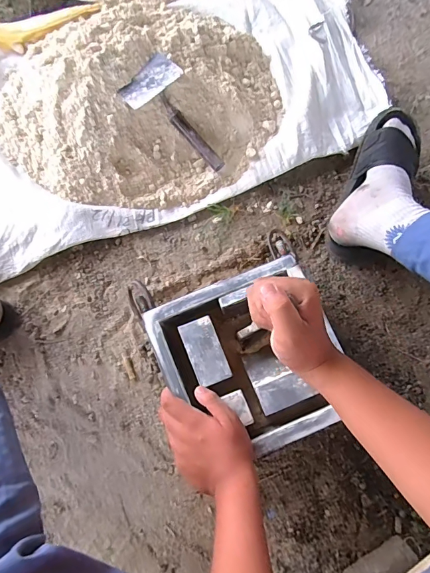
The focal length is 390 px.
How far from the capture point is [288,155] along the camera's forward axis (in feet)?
2.41

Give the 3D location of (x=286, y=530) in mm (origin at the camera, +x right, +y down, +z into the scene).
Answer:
(111, 381, 617)

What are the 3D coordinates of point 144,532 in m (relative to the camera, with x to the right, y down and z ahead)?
(-0.111, 0.391, 0.629)

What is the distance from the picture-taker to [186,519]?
0.63 metres

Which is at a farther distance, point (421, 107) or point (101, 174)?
point (421, 107)

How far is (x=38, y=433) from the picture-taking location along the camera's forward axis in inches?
25.99

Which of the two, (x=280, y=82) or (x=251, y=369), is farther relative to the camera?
(x=280, y=82)

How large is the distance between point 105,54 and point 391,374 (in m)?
0.74

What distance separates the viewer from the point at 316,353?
0.38m

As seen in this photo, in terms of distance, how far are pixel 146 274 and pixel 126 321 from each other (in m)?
0.09

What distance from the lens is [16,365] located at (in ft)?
2.24

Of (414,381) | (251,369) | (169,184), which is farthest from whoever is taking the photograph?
(169,184)

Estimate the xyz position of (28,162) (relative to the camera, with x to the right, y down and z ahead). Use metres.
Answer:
(-0.341, -0.226, 0.721)

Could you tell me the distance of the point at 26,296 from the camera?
2.328 feet

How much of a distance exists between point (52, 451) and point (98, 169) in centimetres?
49.2

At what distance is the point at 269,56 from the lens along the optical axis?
807 millimetres

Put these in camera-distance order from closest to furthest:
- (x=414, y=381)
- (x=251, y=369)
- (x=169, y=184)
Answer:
(x=251, y=369), (x=414, y=381), (x=169, y=184)

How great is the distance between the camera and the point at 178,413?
0.52 metres

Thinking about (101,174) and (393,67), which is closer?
(101,174)

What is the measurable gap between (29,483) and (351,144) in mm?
747

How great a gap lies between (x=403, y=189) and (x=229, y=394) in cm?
41.7

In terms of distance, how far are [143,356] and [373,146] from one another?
543mm

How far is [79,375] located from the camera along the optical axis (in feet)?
2.22
